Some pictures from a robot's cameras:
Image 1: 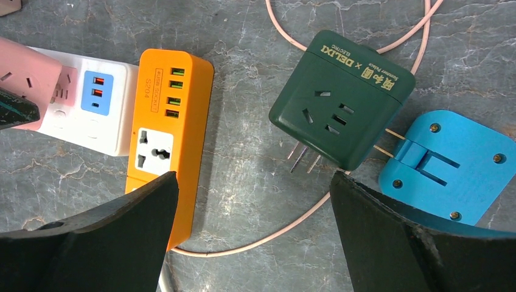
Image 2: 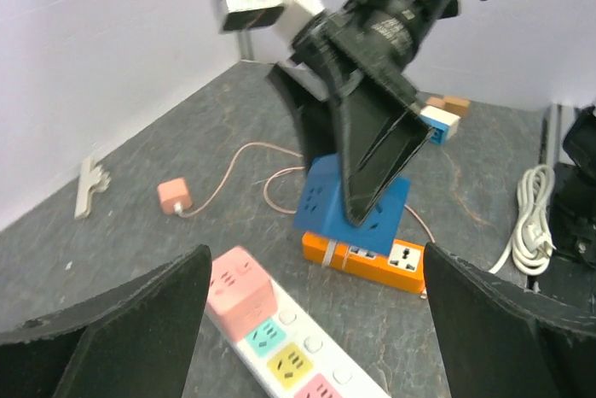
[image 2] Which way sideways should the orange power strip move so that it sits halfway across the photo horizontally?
left
